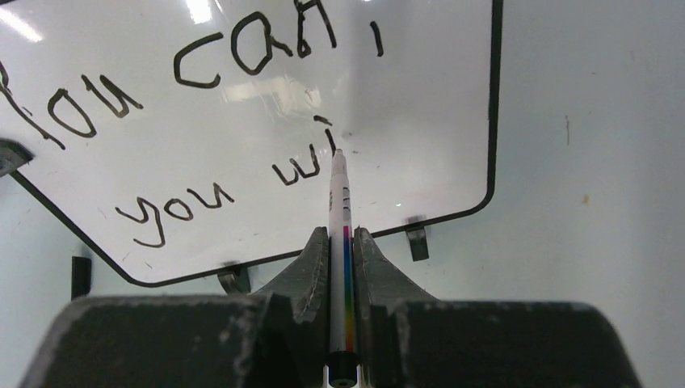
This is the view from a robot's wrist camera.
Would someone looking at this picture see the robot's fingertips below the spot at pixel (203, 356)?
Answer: No.
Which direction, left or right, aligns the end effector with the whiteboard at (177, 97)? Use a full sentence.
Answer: With respect to the fingers, the whiteboard at (177, 97) is located on the left.
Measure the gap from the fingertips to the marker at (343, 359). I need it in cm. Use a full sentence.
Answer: The distance separating the marker at (343, 359) from the fingertips is 6.7 cm.
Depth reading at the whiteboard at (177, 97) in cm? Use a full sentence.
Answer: In camera coordinates, the whiteboard at (177, 97) has a depth of 19.0 cm.
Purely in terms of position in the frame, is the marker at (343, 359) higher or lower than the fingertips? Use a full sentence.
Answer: The marker at (343, 359) is lower in the frame.
